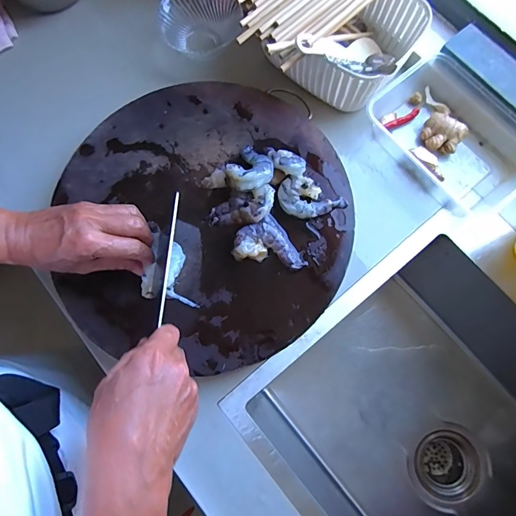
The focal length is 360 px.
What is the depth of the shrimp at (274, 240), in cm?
43.4
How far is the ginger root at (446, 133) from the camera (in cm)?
49.9
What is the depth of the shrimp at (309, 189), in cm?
44.7
